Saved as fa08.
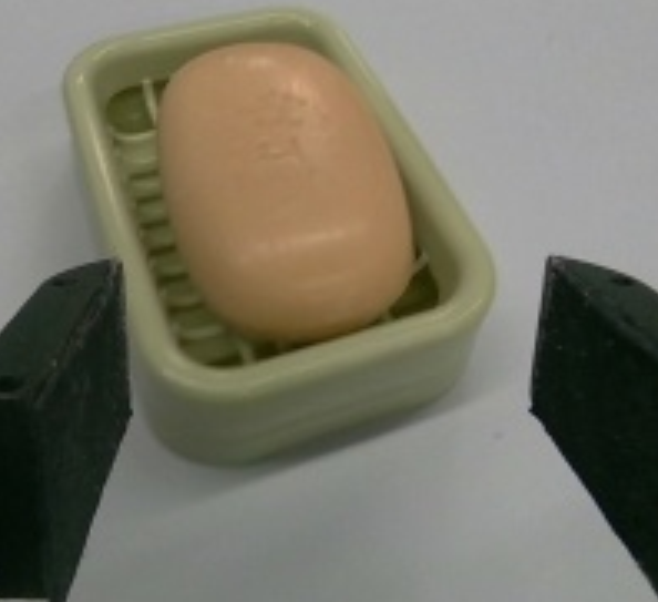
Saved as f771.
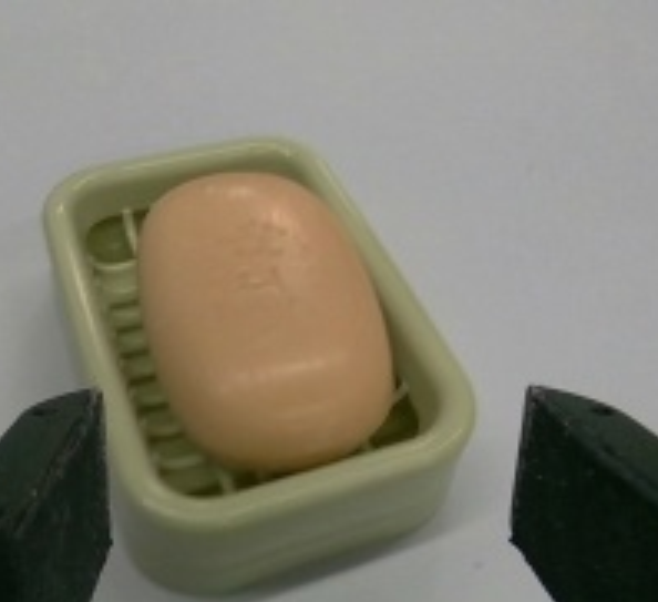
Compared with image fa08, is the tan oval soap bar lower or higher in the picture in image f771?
lower
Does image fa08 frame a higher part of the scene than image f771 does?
no
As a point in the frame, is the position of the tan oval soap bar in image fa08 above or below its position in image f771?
above
